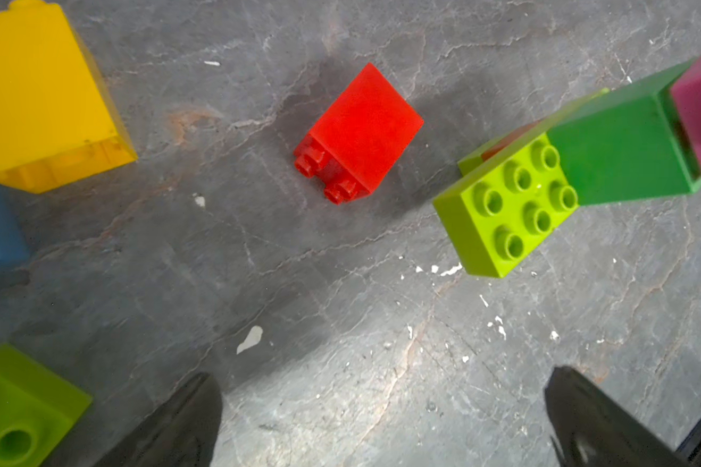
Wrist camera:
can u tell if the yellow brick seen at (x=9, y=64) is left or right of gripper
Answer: left
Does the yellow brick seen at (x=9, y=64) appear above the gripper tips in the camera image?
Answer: yes
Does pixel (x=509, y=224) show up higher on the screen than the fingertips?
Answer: yes
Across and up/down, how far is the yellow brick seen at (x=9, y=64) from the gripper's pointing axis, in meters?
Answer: 0.098 left, then 0.074 up
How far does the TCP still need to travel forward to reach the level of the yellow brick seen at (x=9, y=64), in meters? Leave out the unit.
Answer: 0.037
